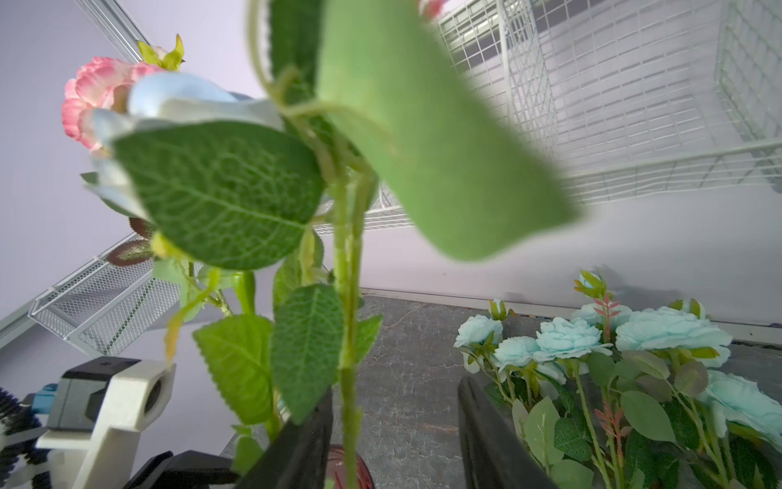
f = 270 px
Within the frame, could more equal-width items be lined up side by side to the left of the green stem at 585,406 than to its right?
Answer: Yes.
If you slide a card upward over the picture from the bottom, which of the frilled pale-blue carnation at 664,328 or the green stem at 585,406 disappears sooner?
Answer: The green stem.
